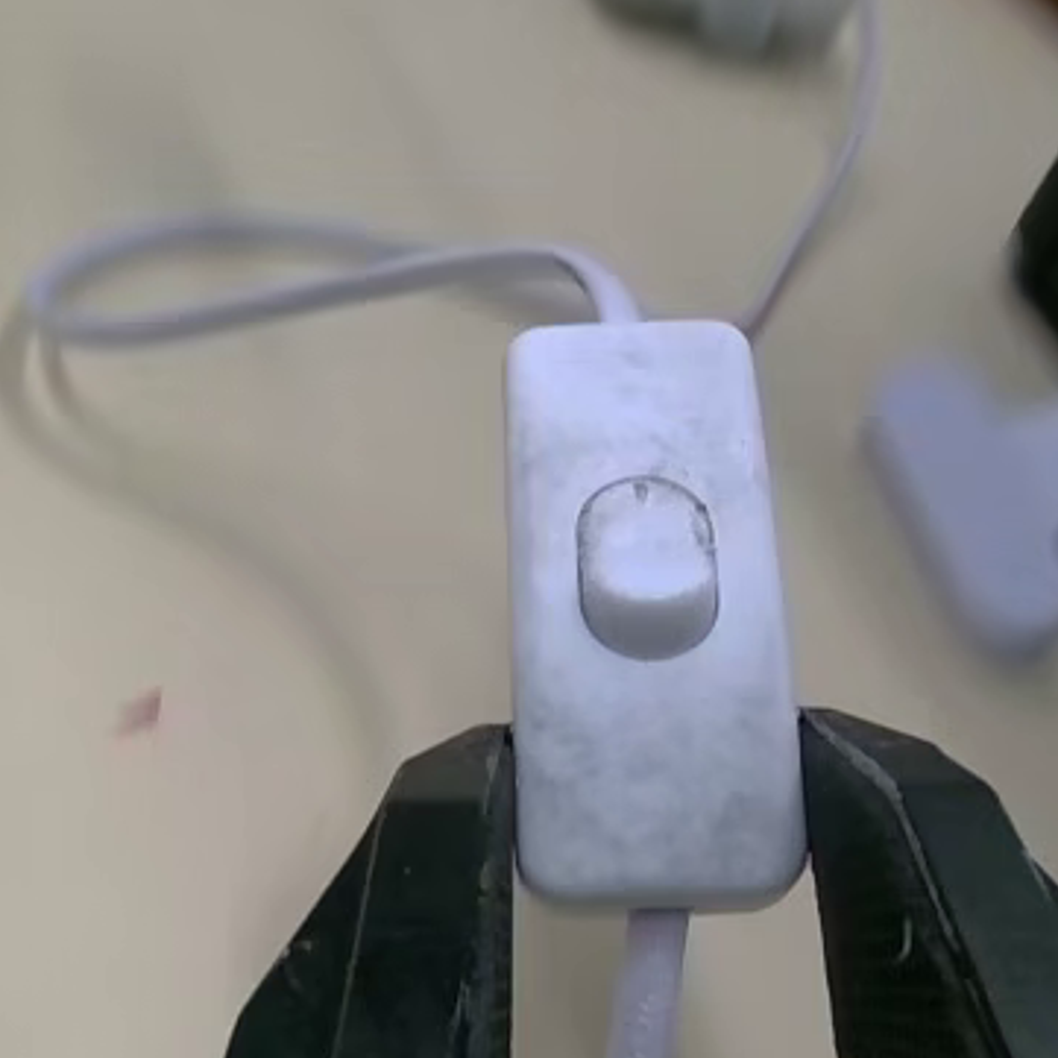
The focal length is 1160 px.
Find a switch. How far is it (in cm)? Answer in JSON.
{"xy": [634, 637], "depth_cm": 9.3}
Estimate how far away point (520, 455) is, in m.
0.102
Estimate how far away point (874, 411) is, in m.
0.258
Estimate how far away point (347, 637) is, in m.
0.187
